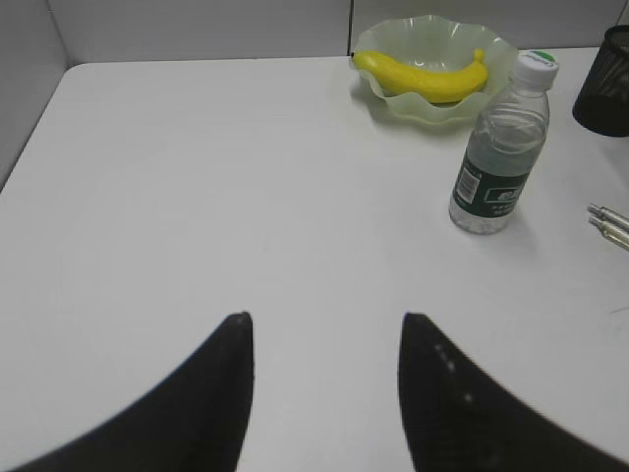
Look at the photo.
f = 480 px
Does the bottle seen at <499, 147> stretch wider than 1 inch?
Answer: Yep
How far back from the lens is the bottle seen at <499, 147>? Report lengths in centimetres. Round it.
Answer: ~40 centimetres
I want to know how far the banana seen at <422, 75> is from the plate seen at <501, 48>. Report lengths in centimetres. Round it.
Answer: ~12 centimetres
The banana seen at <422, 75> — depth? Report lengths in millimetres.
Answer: ~596 millimetres
